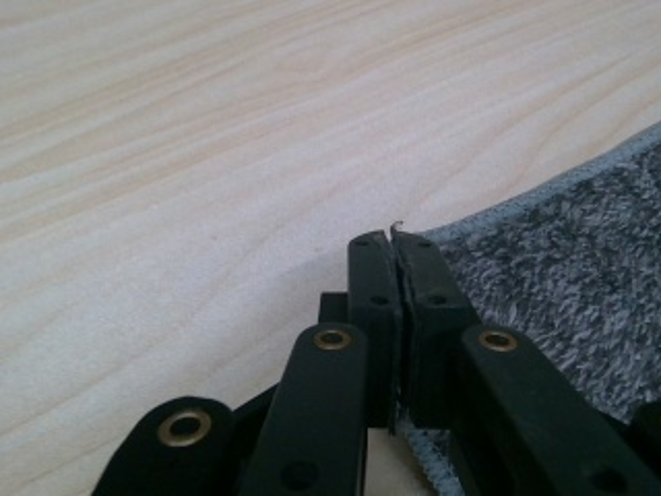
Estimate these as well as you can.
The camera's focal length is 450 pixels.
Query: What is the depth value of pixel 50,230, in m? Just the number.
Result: 0.128
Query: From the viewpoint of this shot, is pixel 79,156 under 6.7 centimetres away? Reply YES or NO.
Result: NO
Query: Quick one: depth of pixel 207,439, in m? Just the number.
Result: 0.058
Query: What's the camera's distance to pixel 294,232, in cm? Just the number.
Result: 12.9
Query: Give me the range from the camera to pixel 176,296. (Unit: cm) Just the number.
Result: 12.1
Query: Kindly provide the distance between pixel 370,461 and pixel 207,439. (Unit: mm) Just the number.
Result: 45
